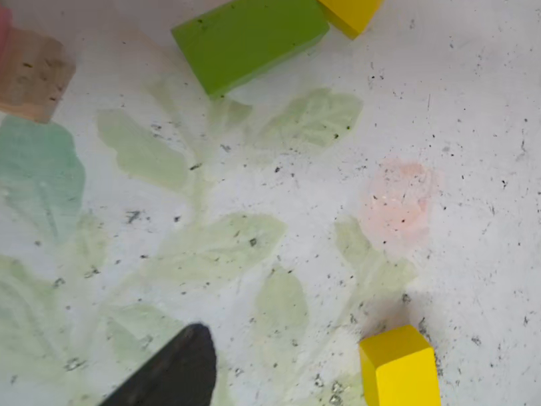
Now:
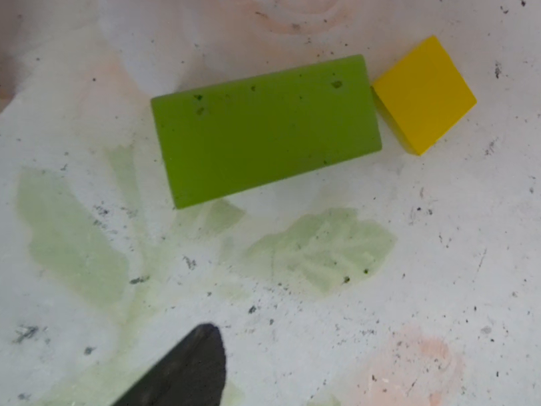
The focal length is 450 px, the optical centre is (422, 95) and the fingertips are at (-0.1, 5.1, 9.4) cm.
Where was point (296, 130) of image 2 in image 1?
[270, 28]
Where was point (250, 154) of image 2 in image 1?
[245, 50]
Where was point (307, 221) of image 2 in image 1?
[297, 103]
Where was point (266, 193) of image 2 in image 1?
[263, 88]
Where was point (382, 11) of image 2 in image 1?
out of view
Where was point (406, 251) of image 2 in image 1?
[373, 108]
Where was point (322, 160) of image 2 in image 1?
[292, 43]
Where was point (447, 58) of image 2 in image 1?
out of view
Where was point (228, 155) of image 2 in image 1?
[231, 53]
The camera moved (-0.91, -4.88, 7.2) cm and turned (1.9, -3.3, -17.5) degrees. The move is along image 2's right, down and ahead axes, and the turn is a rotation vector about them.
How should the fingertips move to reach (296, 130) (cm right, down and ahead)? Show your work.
In image 1: (270, 28)
Lens distortion: small
Without the rotation = (270, 28) rotated by (-1.9, 3.3, 17.5) degrees = (323, 6)
Disparity in y = 6 - 130 = -124 px
Pixels from centre = 6 - 95 = -89 px
Depth = (focal length · move down - pixels from centre · move ahead) / disparity = (450 · (-4.88) - (-89) · 7.2) / (-124) = (-2196 - (-640.8)) / (-124) = -1555.2 / (-124) = 12.5 cm
Right of the camera = (x - centre x) · depth / focal length = (296 - 422) · 12.5 / 450 = -3.5 cm
Down from the camera = (y - centre y) · depth / focal length = (130 - 95) · 12.5 / 450 = 1.0 cm
Offset = (right, down, depth) - fingertips = (-3.5, 1.0, 12.5) - (-0.1, 5.1, 9.4) = (-3.4, -4.1, 3.1) cm
Between the fingers? no
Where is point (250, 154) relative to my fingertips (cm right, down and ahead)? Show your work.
In image 1: (245, 50)
Lens distortion: small
Without the rotation = (245, 50) rotated by (-1.9, 3.3, 17.5) degrees = (293, 20)
Disparity in y = 20 - 154 = -134 px
Pixels from centre = 20 - 95 = -75 px
Depth = (focal length · move down - pixels from centre · move ahead) / disparity = (450 · (-4.88) - (-75) · 7.2) / (-134) = (-2196 - (-540)) / (-134) = -1656 / (-134) = 12.4 cm
Right of the camera = (x - centre x) · depth / focal length = (250 - 422) · 12.4 / 450 = -4.7 cm
Down from the camera = (y - centre y) · depth / focal length = (154 - 95) · 12.4 / 450 = 1.6 cm
Offset = (right, down, depth) - fingertips = (-4.7, 1.6, 12.4) - (-0.1, 5.1, 9.4) = (-4.6, -3.5, 3.0) cm
Between the fingers? no
